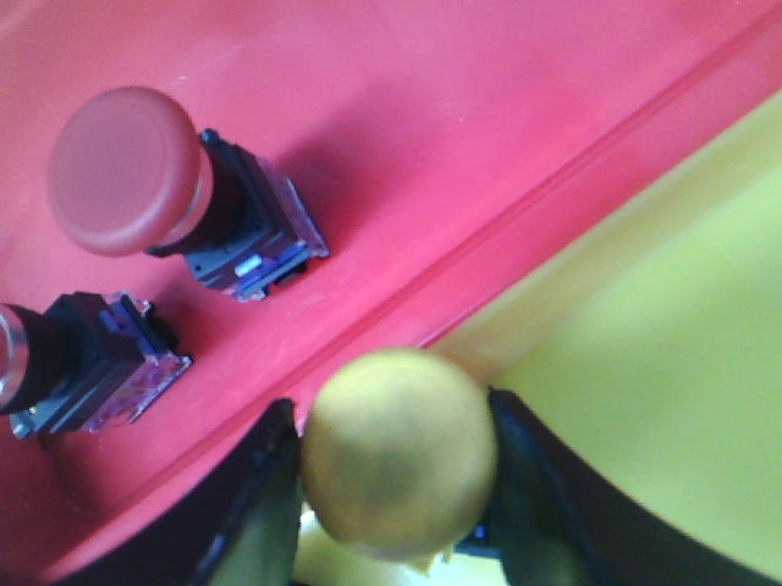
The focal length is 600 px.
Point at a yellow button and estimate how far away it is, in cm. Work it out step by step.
Location: (397, 452)
Edges: (375, 558), (423, 351)
Size in the image = √((423 - 375)² + (558 - 351)²) = 212 px
Actual size ≈ 3.4 cm
Depth = focal length · actual size / size in the image = 600 · 3.4 / 212 = 9.6 cm
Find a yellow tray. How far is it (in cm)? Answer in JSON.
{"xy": [661, 341], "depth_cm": 16.7}
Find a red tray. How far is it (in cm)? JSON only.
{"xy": [367, 122], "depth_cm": 20.0}
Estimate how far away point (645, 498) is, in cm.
16.3
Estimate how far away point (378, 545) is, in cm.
9.5
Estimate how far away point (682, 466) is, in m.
0.162
